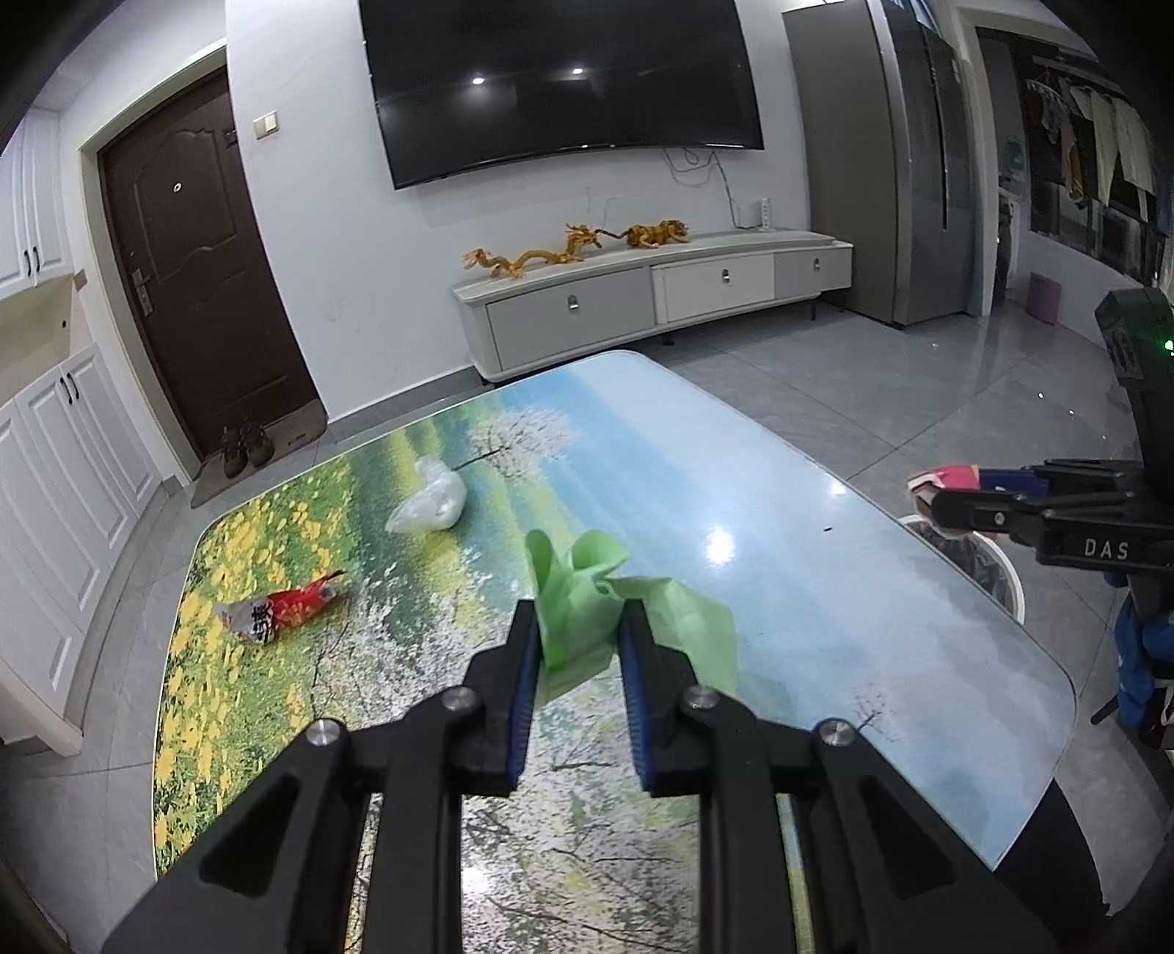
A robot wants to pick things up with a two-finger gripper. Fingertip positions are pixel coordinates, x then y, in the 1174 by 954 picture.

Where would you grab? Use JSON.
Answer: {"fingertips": [[400, 496], [489, 480]]}

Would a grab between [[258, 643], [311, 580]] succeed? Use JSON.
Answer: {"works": false, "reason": "slips"}

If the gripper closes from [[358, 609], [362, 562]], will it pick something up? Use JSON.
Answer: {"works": false, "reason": "slips"}

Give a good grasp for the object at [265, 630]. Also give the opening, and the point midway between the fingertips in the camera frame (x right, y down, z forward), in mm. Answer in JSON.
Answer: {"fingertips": [[288, 636], [293, 586]], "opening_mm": 52, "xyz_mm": [-218, 87, 280]}

